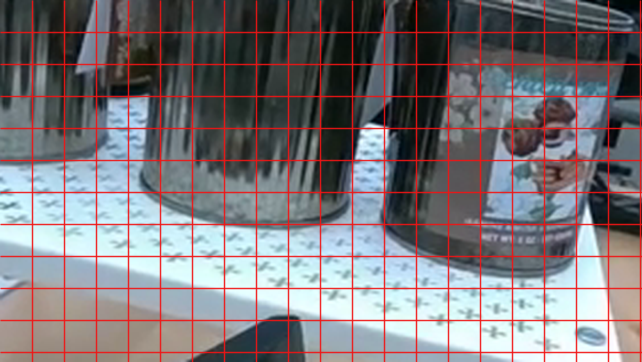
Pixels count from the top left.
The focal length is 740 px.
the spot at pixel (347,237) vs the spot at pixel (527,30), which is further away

spot at pixel (347,237)

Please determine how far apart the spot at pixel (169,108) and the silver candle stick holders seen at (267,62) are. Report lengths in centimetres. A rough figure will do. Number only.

4

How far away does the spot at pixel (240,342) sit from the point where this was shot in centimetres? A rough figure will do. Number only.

10

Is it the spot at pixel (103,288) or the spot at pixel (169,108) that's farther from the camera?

spot at pixel (169,108)

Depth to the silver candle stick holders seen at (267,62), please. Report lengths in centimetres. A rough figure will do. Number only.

24

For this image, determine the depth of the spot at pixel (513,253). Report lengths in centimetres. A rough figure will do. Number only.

24

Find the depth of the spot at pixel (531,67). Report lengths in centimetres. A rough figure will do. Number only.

22

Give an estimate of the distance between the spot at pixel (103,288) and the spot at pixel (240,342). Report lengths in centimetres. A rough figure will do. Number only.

13

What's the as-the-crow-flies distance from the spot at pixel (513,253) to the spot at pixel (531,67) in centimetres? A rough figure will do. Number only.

6

